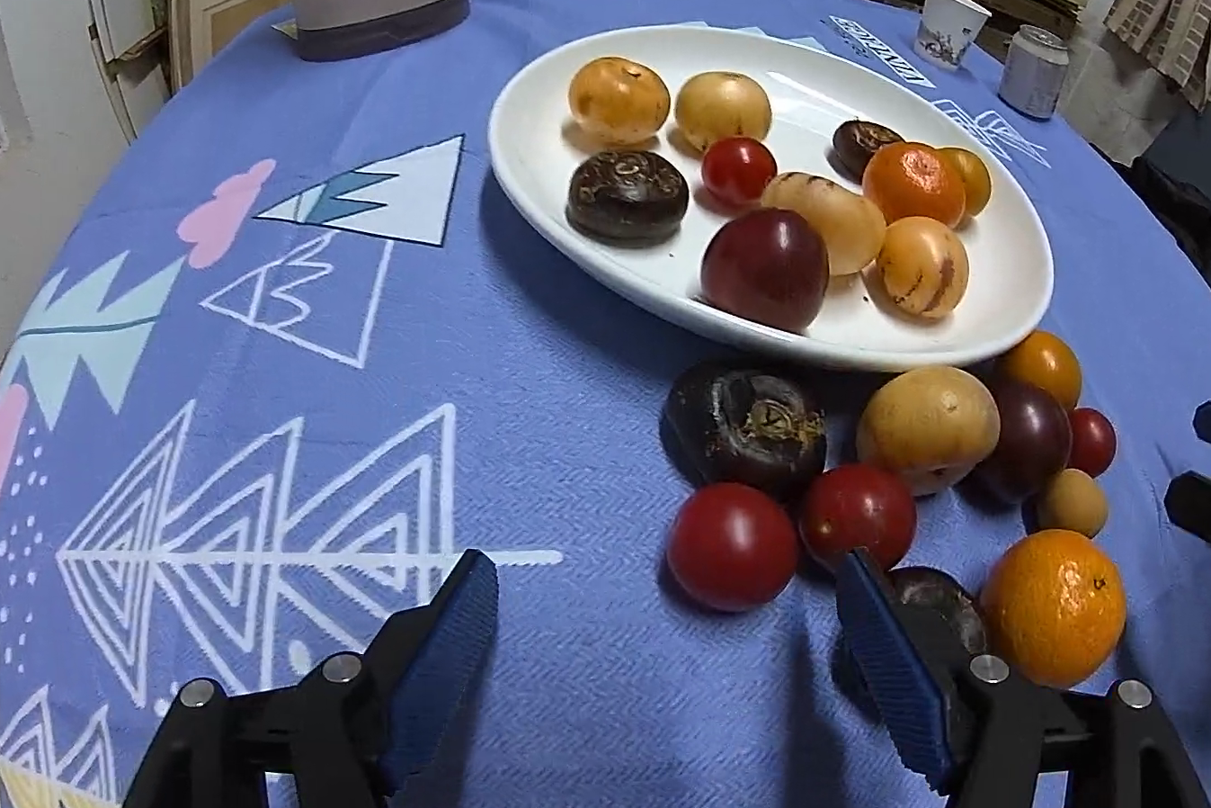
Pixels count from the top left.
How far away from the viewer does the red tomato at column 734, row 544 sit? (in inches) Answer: 4.8 inches
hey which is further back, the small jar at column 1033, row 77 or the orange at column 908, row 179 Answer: The small jar
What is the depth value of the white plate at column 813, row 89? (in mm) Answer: 286 millimeters
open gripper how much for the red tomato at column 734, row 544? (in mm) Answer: 31 millimeters
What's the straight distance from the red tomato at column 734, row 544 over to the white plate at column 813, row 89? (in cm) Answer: 28.7 centimeters
